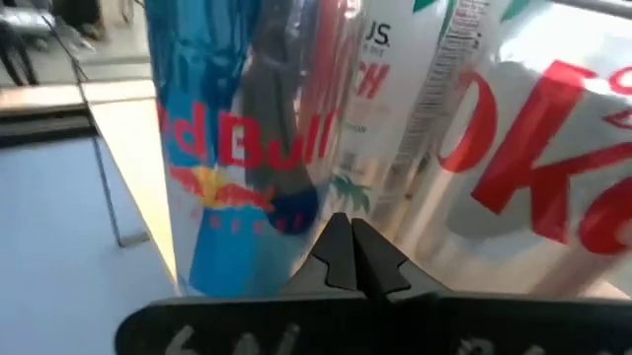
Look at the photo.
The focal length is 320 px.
**Is point <59, 135> farther from the camera than point <293, 193>?**
yes

**What's the z-distance of point <157, 266> from the camera, in centimetres?**
30.7

**Would you say point <89, 171> is behind point <329, 317>, depth-wise, from the camera's view?**
yes

**Point <157, 266> from point <378, 86>, distance, in centimetres?**
28.2

**how far away is point <9, 142> from the camera in this shot
Give it in centimetres.**
40.0

